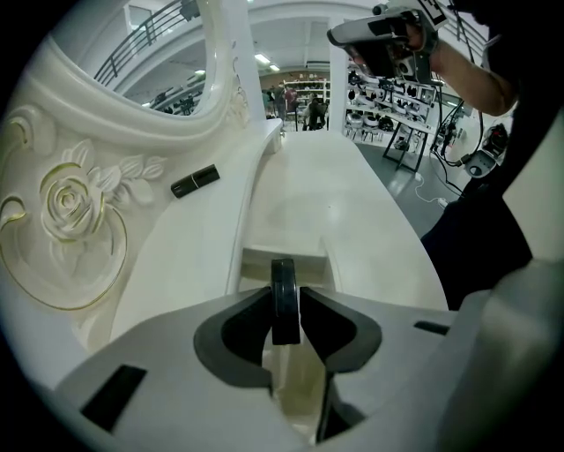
Query: Does the photo show a black lipstick tube? (yes/no)
Result: Yes.
Query: Point to the thin black round compact.
Result: (285, 275)
Query: Depth estimate for pixel (182, 223), please. In millimetres, please. Digits only.
Result: 139
Query: Need to know how much deeper pixel (371, 195) is than pixel (277, 254). In millimetres, please. Digits only.
Result: 131
